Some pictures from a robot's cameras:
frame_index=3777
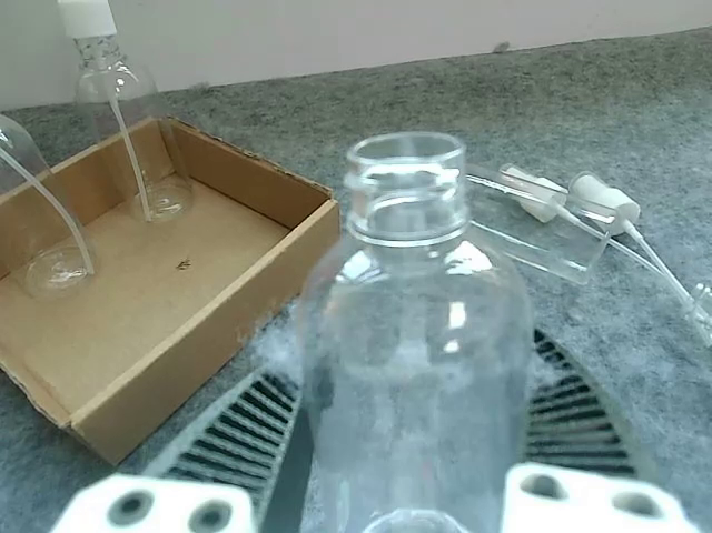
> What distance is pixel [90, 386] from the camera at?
The depth is 0.231m.
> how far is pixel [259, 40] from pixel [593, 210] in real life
That's roughly 0.285m.
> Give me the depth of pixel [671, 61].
I'd estimate 0.424m.
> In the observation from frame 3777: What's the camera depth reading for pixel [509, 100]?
Around 0.391m.
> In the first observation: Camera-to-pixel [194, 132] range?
It's about 0.306m away.
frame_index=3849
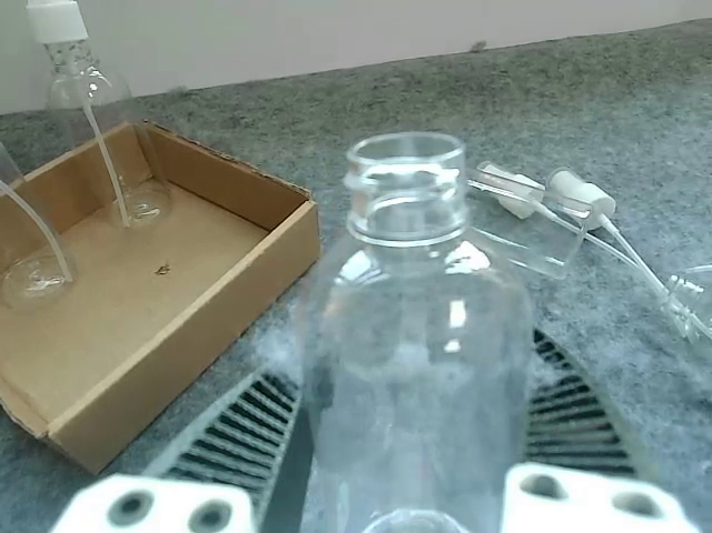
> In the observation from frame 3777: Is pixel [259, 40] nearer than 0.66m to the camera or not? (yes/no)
Yes
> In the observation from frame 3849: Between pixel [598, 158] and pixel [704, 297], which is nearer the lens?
Pretty sure it's pixel [704, 297].
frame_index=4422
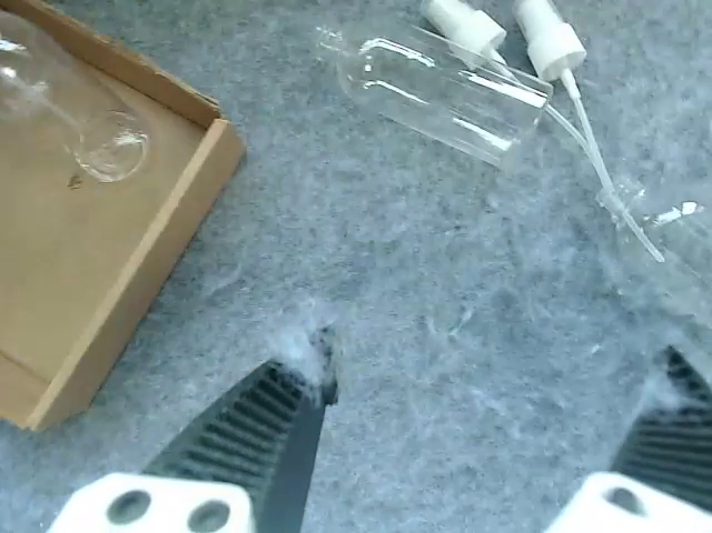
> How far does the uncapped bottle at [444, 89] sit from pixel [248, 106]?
Somewhere around 0.101m.
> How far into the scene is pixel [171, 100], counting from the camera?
0.243m, roughly.
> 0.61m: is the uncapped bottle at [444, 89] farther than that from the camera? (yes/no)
No
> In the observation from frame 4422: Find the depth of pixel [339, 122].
Depth: 0.257m.
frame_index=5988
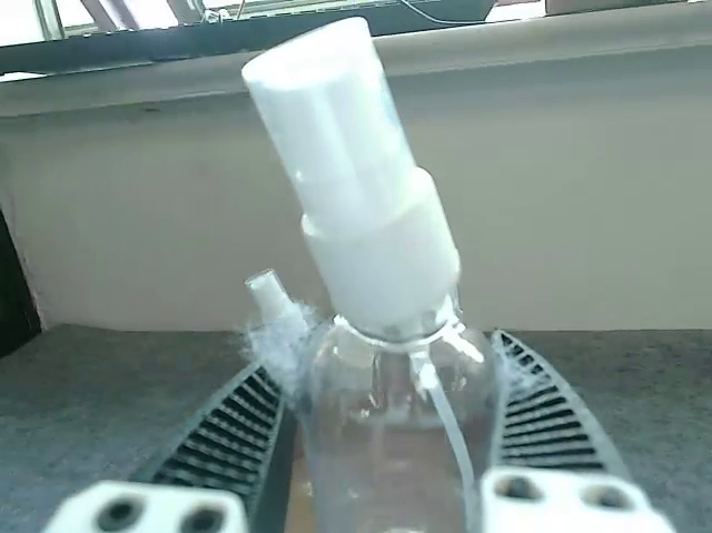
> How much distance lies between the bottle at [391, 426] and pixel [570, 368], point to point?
Straight line: 0.335m.
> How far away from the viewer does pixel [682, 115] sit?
Roughly 0.381m.
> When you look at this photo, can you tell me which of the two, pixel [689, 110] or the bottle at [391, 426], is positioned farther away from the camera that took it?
That's pixel [689, 110].
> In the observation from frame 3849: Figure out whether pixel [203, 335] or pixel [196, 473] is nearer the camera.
Looks like pixel [196, 473].
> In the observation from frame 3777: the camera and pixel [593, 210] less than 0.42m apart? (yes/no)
Yes
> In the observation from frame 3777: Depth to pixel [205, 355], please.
About 0.219m.
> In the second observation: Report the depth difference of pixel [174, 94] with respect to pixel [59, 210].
The gap is 0.120m.
